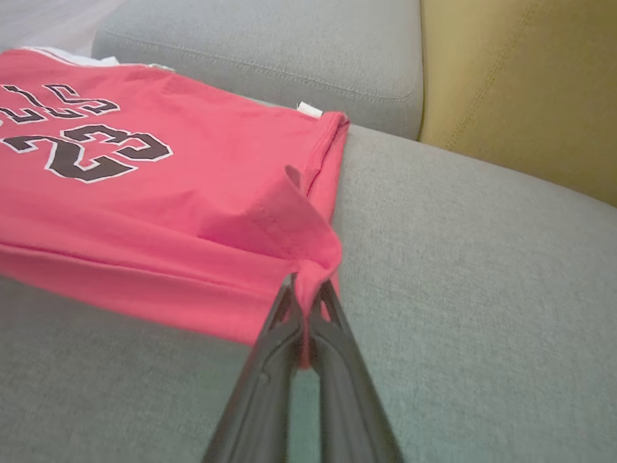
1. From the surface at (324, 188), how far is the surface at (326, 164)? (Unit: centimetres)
3.3 centimeters
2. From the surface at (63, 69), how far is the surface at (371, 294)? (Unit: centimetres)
36.7 centimeters
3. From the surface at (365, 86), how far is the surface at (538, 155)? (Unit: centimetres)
26.0 centimeters
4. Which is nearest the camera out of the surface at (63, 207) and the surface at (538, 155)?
The surface at (63, 207)
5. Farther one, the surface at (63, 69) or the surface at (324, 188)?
The surface at (63, 69)
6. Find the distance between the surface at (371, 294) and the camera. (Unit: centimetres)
20.8 centimeters
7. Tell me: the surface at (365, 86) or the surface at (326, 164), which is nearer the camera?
The surface at (326, 164)
